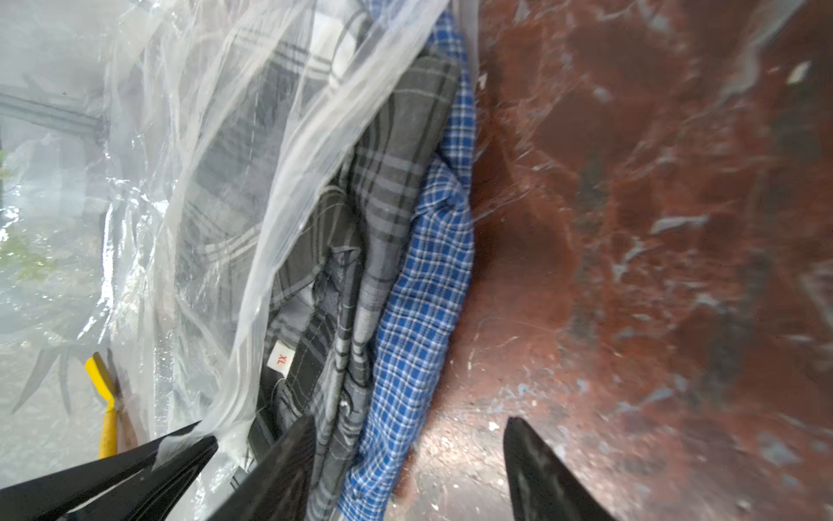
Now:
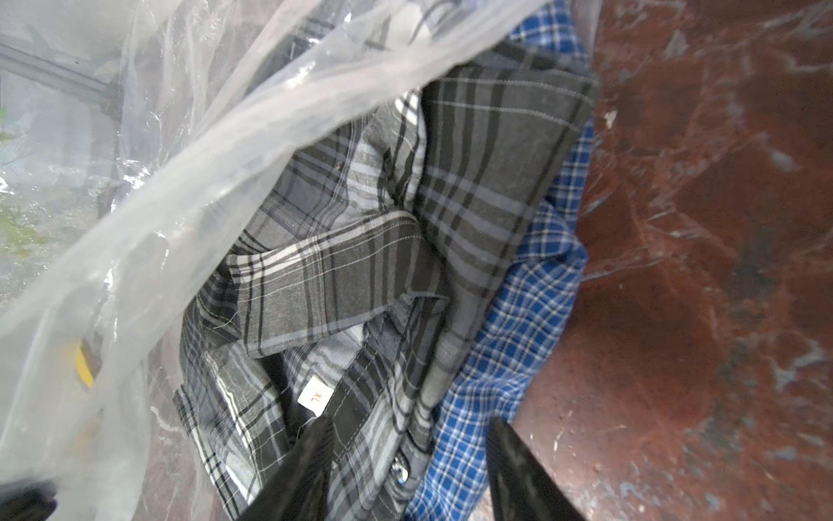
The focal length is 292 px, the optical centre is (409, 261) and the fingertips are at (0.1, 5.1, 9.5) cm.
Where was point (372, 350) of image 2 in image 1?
[322, 312]
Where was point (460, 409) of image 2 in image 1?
[394, 346]
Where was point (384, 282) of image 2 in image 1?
[317, 246]
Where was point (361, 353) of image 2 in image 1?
[314, 315]
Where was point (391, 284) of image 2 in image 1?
[320, 245]
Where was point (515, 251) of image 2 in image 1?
[412, 202]
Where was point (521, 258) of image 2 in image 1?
[421, 209]
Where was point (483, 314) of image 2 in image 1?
[394, 258]
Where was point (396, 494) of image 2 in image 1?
[345, 429]
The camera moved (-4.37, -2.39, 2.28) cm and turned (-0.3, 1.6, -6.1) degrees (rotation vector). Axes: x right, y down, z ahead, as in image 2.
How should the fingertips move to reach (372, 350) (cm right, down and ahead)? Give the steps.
Same point in image 1: (322, 312)
Lens distortion: small
Without the rotation = (322, 312) rotated by (0.3, -1.6, 6.1) degrees = (308, 301)
Disparity in x = 308 - 372 = -64 px
Pixels from centre = 308 - 409 = -101 px
Depth = (focal length * move right - pixels from centre * move ahead) / disparity = (292 * (-4.37) - (-101) * 2.28) / (-64) = (-1276.04 - (-230.28)) / (-64) = -1045.76 / (-64) = 16.3 cm
Right of the camera ≈ -2.1 cm
Down from the camera ≈ 4.7 cm
From the fingertips = (right, down, depth) - fingertips = (-2.1, 4.7, 16.3) - (0.1, 5.1, 9.5) = (-2.2, -0.4, 6.8) cm
Would closing now pinch that exact spot? no
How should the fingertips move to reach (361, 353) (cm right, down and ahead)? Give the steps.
Same point in image 1: (314, 315)
Lens distortion: small
Without the rotation = (314, 315) rotated by (0.3, -1.6, 6.1) degrees = (300, 303)
Disparity in x = 300 - 361 = -61 px
Pixels from centre = 300 - 409 = -109 px
Depth = (focal length * move right - pixels from centre * move ahead) / disparity = (292 * (-4.37) - (-109) * 2.28) / (-61) = (-1276.04 - (-248.52)) / (-61) = -1027.52 / (-61) = 16.8 cm
Right of the camera ≈ -2.8 cm
Down from the camera ≈ 4.9 cm
From the fingertips = (right, down, depth) - fingertips = (-2.8, 4.9, 16.8) - (0.1, 5.1, 9.5) = (-2.9, -0.2, 7.3) cm
Would closing now pinch that exact spot? no
